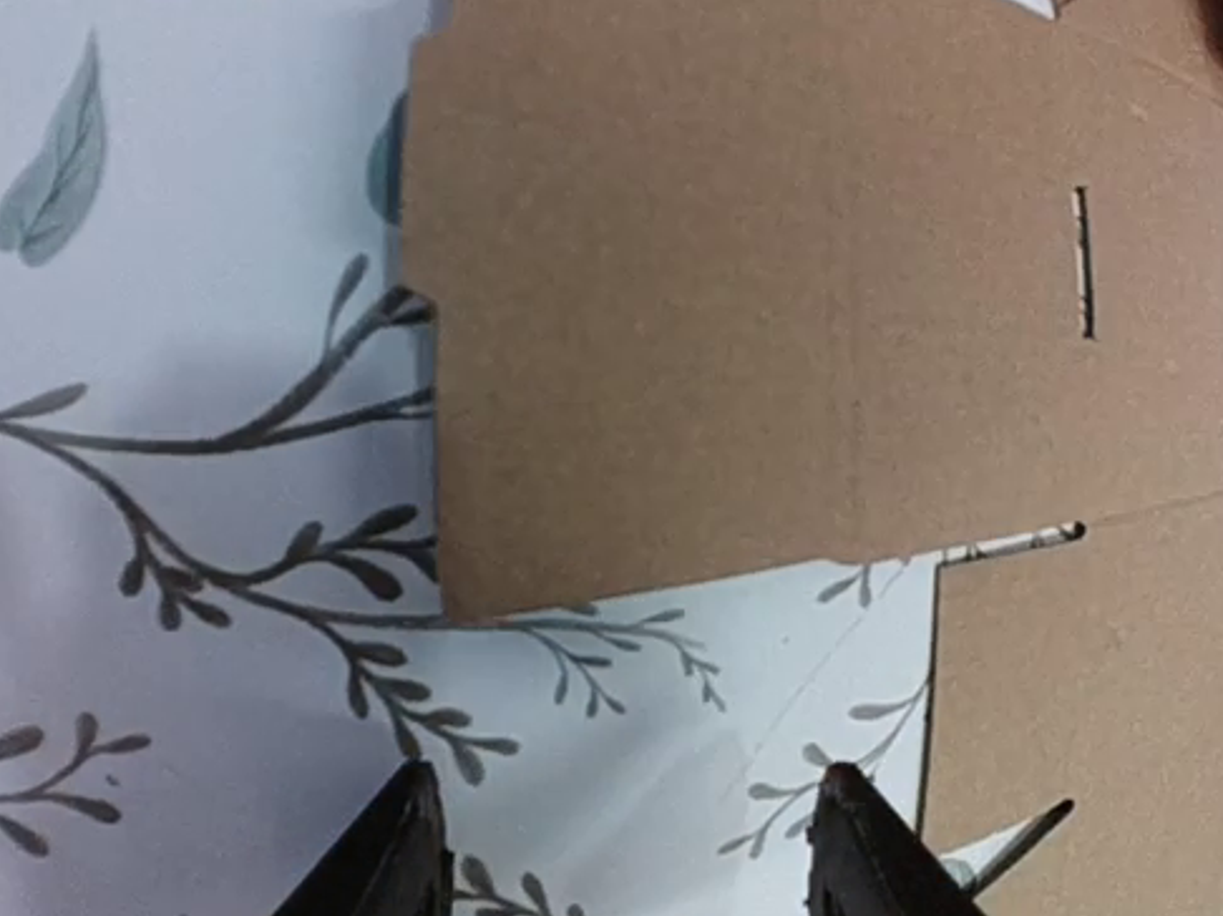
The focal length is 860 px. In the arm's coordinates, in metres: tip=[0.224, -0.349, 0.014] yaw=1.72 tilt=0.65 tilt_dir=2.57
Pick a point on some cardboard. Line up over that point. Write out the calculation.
Cardboard: at (1133, 713)
Going straight down, the gripper lands at: (586, 772)
Offset right in the picture ≈ 0.132 m
Offset up in the picture ≈ -0.023 m, ignoring height (the point only appears above the landing spot because of the viewpoint)
Picture right, in the arm's axes = (cos(yaw), sin(yaw)) = (cos(1.72), sin(1.72)) = (-0.149, 0.989)
Picture up, in the arm's axes = (-sin(yaw), cos(yaw)) = (-0.989, -0.149)
Move = offset right · picture right + offset up · picture up = 0.132 · (-0.149, 0.989) + (-0.023) · (-0.989, -0.149) = (0.003, 0.134) m
New position = tip + move = (0.224, -0.349) + (0.003, 0.134) = (0.227, -0.215) m
Length of the move = √(0.003² + 0.134²) = 0.134 m
Lined up to begin with (within 0.02 m)? 0.134 ≥ 0.02, so no
